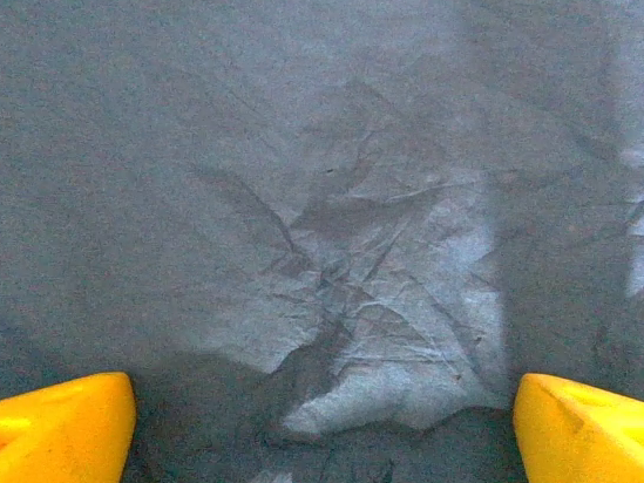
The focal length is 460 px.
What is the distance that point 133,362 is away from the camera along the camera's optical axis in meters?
0.094

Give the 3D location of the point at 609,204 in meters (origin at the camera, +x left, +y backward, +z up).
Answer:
(-0.061, -0.097, 0.008)

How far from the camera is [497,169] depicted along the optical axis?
97 millimetres

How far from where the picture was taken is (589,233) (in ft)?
0.313

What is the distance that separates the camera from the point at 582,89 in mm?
99

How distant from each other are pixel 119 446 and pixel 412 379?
59 millimetres

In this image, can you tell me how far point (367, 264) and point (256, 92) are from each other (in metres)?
0.042

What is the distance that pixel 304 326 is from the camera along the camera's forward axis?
3.69 inches

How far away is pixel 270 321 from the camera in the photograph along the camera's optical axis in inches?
3.68

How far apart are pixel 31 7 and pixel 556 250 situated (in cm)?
11.8

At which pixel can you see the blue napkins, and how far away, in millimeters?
(332,246), 95 millimeters

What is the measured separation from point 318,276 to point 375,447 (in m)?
0.038

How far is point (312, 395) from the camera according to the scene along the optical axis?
3.65 inches

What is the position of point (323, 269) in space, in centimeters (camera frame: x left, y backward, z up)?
(0.0, -9.4, -0.6)

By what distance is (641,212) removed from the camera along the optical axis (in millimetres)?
97
